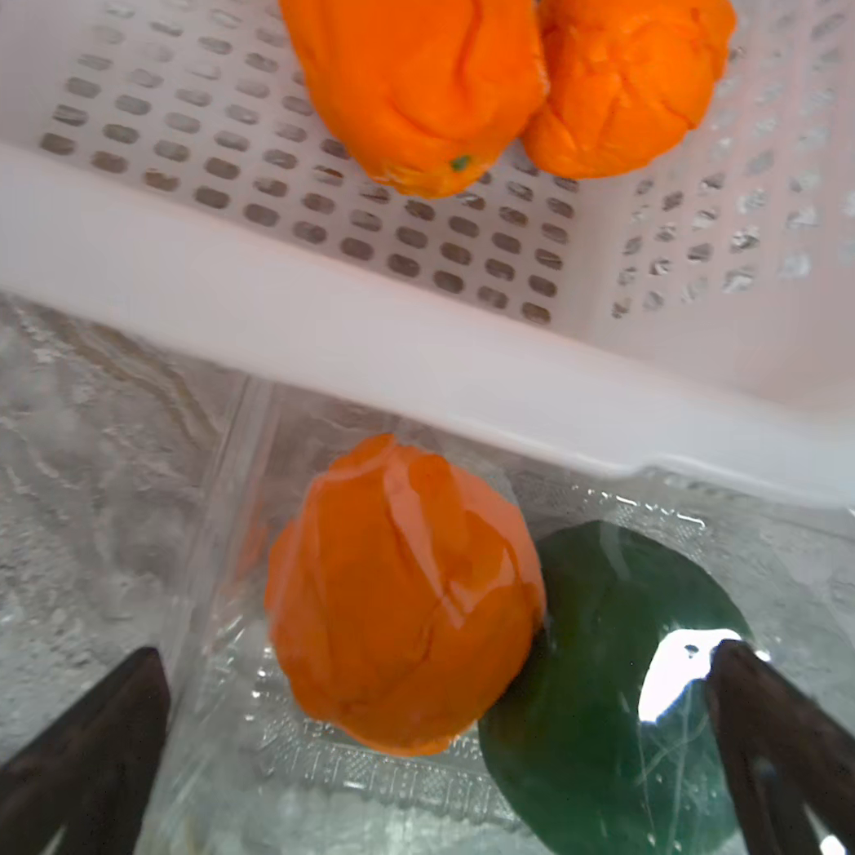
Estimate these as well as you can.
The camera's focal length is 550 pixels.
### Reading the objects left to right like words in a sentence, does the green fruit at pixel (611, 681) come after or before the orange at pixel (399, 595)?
after

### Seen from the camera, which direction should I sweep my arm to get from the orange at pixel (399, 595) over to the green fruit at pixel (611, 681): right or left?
right

